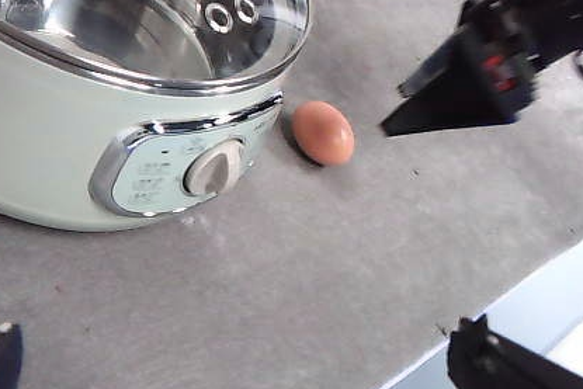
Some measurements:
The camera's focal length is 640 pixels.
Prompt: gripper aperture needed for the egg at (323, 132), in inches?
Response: 1.7 in.

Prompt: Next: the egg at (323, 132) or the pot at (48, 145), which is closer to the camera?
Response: The pot.

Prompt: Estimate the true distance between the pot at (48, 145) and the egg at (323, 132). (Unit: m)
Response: 0.263 m.

